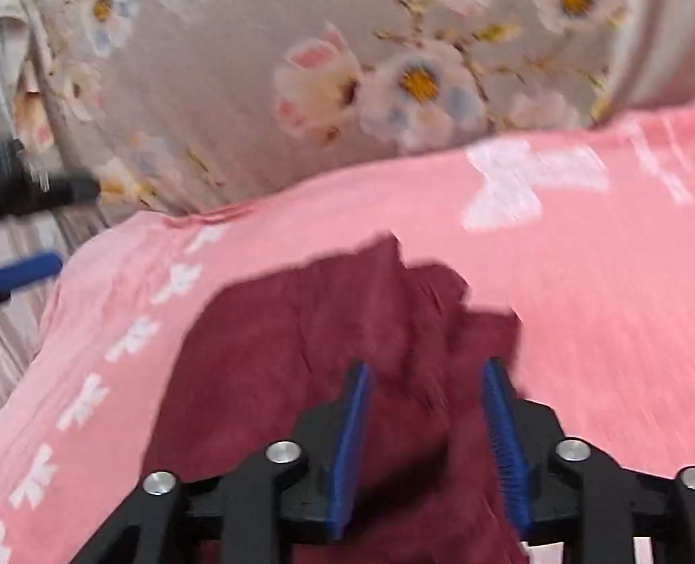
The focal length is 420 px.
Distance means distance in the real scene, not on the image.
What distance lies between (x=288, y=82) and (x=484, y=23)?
340mm

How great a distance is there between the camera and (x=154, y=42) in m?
0.63

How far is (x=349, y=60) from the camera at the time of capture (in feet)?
2.06

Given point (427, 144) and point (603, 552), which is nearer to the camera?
point (603, 552)

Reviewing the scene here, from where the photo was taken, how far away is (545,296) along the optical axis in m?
0.36

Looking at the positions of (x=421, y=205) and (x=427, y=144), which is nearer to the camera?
(x=421, y=205)

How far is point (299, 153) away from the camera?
2.528 ft

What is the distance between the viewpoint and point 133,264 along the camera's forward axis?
31.30 inches

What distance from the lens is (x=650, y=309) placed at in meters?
0.29

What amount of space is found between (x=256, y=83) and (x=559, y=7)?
523mm

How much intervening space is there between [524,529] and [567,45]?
0.72 m

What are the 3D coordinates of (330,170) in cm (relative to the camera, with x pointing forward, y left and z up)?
(79.6, 3.7, 21.4)

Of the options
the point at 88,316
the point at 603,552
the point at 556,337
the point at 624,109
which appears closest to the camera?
the point at 603,552

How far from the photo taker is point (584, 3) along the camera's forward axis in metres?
0.48

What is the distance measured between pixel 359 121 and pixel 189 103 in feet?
1.09

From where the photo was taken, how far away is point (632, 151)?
531mm

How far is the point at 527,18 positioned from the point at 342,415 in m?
0.68

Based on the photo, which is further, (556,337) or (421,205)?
(421,205)

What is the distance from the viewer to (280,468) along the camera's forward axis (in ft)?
0.24

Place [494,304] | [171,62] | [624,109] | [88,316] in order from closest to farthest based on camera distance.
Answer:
[494,304], [624,109], [171,62], [88,316]

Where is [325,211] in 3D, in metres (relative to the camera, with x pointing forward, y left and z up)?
(0.688, 0.038, 0.115)

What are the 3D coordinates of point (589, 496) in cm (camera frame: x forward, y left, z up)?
(5.5, -3.8, -3.6)

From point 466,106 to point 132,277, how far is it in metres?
0.71
